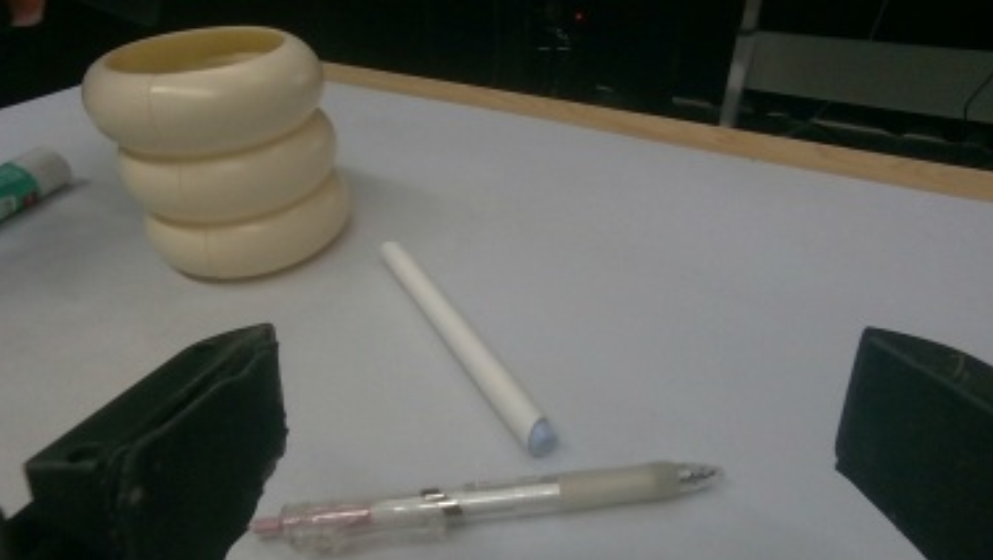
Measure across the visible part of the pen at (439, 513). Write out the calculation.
Physical span ≈ 14.6 cm
Edges: (259, 535), (715, 480)
Apparent span = √((715 − 259)² + (535 − 480)²) = 459 px
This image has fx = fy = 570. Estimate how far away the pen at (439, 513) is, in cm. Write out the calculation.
Distance from the camera = focal length × physical span ÷ apparent span = 570 × 14.6 ÷ 459 = 18.1 cm
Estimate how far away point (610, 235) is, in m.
0.307
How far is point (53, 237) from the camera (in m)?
0.326
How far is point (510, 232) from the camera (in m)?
0.314
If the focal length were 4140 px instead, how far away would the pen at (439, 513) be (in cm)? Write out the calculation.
Distance from the camera = focal length × physical span ÷ apparent span = 4140 × 14.6 ÷ 459 = 131.7 cm
